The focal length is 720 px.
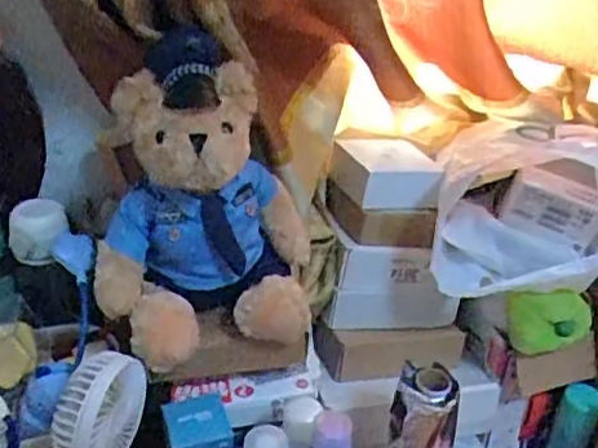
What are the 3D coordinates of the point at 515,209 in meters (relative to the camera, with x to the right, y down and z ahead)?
(0.240, -0.016, 0.808)

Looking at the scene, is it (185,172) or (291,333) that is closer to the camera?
(185,172)

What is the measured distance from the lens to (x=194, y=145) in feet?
1.878

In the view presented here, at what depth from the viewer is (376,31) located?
785 mm

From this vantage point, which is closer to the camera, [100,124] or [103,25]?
[103,25]

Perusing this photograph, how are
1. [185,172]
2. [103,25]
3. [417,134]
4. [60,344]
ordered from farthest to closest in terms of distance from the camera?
[417,134], [60,344], [103,25], [185,172]

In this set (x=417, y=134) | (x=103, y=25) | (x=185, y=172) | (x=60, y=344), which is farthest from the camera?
(x=417, y=134)

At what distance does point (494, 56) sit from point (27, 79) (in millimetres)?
480

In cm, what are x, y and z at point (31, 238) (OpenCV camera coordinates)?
(-26.7, 1.4, 71.1)

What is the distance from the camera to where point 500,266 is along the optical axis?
2.598 ft

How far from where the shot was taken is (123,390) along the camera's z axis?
0.595m

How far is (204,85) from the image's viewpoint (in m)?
0.603

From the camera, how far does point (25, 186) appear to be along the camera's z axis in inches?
31.83

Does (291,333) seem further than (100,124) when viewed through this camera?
No

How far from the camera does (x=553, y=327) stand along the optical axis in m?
0.772

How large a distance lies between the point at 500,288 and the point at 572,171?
0.147m

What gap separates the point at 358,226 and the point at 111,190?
0.290 meters

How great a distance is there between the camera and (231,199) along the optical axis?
64.3 cm

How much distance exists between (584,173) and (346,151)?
0.830 feet

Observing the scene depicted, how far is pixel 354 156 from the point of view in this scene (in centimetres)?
82.4

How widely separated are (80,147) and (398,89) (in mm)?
363

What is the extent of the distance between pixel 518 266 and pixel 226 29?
1.315 feet

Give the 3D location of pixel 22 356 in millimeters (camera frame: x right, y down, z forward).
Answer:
(-269, 130, 694)
